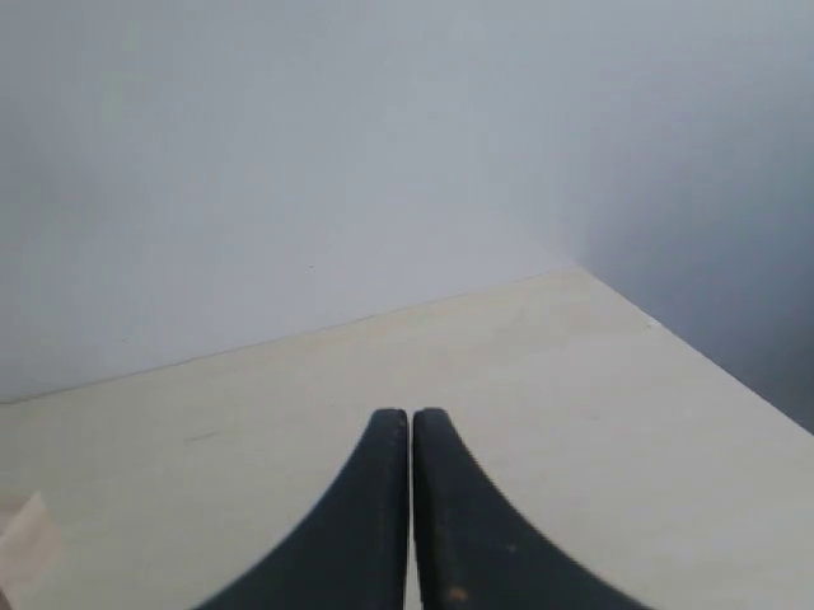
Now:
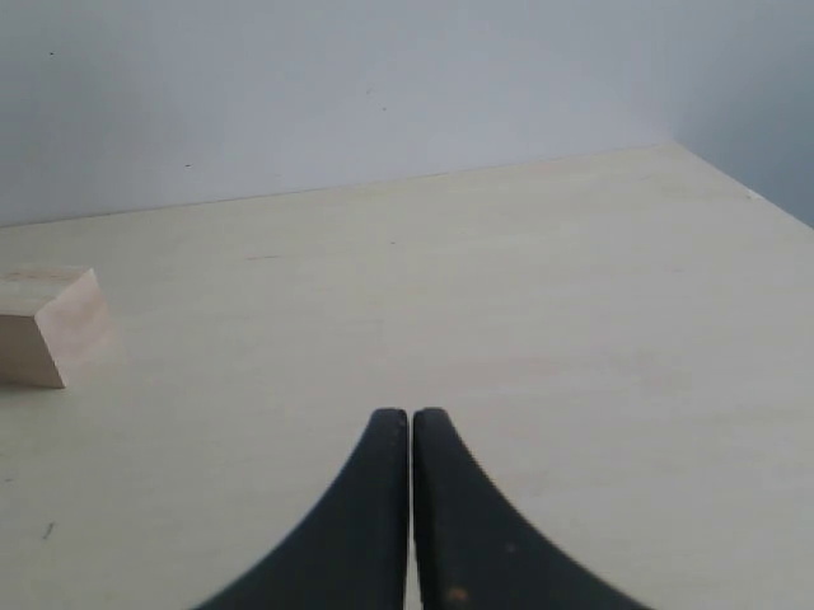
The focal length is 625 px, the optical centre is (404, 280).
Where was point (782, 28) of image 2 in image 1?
[659, 165]
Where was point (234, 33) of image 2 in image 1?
[164, 221]
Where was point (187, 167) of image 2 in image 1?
[124, 341]
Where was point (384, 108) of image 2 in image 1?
[313, 268]
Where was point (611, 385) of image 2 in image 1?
hidden
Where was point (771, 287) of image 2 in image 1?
[674, 429]
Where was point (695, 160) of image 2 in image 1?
[600, 285]
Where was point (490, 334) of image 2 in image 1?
hidden
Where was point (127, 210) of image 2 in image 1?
[65, 388]
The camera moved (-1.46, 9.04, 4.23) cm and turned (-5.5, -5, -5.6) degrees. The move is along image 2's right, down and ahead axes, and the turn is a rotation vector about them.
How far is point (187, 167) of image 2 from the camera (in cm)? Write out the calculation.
In image 1: (124, 341)
Lens distortion: small
Corrected for the turn = (124, 341) rotated by (5.5, 5, 5.6) degrees = (186, 256)
Disparity in y = 256 - 167 = 89 px
Pixels from centre = 256 - 280 = -24 px
Depth = (focal length * move down - pixels from centre * move ahead) / disparity = (625 * 9.04 - (-24) * 4.23) / 89 = (5650 - (-101.52)) / 89 = 5751.52 / 89 = 64.6 cm
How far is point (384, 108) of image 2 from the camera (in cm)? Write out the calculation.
In image 1: (313, 268)
Lens distortion: small
Corrected for the turn = (313, 268) rotated by (5.5, 5, 5.6) degrees = (372, 202)
Disparity in y = 202 - 108 = 94 px
Pixels from centre = 202 - 280 = -78 px
Depth = (focal length * move down - pixels from centre * move ahead) / disparity = (625 * 9.04 - (-78) * 4.23) / 94 = (5650 - (-329.94)) / 94 = 5979.94 / 94 = 63.6 cm
